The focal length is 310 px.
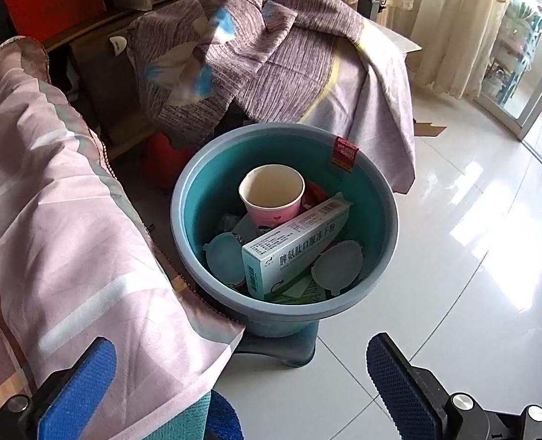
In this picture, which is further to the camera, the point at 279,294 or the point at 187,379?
the point at 279,294

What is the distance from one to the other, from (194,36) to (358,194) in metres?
0.311

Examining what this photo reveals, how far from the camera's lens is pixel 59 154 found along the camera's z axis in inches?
8.95

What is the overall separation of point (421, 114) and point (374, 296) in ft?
2.794

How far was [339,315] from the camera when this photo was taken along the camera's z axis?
0.672 metres

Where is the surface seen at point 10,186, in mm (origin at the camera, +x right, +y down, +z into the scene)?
(-268, -45, 234)

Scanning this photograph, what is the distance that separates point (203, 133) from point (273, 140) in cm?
9.4

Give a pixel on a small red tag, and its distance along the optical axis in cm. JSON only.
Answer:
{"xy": [345, 151], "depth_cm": 35.4}

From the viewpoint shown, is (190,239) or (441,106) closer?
(190,239)

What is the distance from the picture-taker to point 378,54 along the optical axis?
16.80 inches

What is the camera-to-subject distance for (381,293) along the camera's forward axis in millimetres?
705

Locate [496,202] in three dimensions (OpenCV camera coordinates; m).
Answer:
(0.822, -0.088, 0.896)

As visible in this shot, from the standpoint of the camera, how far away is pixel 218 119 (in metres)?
0.371

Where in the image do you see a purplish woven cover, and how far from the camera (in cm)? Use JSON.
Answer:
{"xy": [271, 51], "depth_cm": 36.0}

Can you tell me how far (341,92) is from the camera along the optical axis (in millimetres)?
424

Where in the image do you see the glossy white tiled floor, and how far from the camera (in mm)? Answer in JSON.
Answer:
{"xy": [471, 251], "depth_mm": 781}

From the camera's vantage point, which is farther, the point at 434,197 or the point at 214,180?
the point at 434,197

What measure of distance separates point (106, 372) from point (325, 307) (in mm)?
194

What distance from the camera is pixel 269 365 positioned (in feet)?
1.986

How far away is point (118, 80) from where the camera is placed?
23.19 inches
